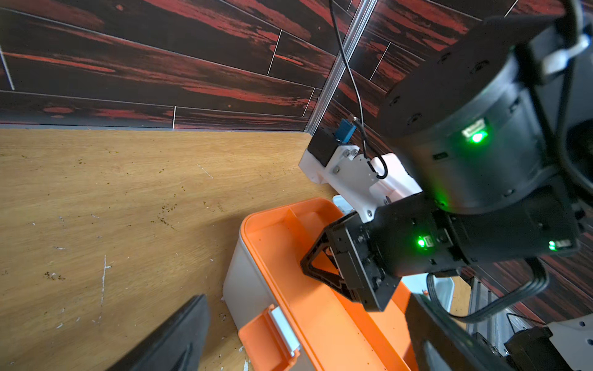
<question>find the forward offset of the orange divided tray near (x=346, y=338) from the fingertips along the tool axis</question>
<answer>5.8 cm or so.</answer>
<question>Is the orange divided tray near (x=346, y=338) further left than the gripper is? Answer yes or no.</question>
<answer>no</answer>
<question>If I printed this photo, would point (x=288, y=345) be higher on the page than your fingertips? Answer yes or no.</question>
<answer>No.</answer>
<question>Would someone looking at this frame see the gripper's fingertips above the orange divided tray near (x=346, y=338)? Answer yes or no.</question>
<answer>Yes.</answer>
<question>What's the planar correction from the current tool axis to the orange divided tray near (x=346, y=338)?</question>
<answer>You'd move 4.2 cm to the right and 12.8 cm down.</answer>
